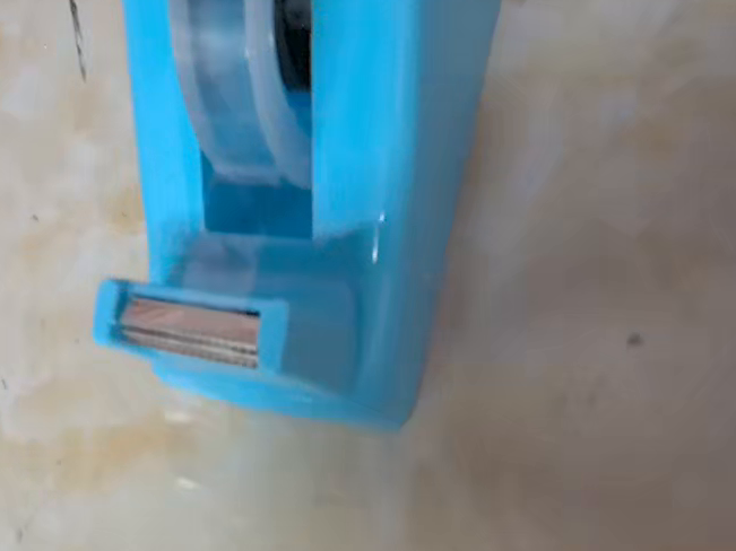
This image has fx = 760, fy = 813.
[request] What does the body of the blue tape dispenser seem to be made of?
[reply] It seems to be made of shiny blue plastic.
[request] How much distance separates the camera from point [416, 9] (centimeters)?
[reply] ~12.2 cm
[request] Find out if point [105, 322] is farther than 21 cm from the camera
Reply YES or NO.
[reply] NO
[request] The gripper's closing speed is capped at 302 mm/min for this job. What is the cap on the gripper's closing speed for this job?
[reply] The gripper's closing speed is capped at 302 mm/min.
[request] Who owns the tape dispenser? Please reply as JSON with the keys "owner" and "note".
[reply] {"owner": null, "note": "I can't tell who owns it from the photo."}
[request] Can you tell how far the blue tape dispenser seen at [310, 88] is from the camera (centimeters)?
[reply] ~12.5 cm
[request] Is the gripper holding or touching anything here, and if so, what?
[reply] Nothing that can be seen
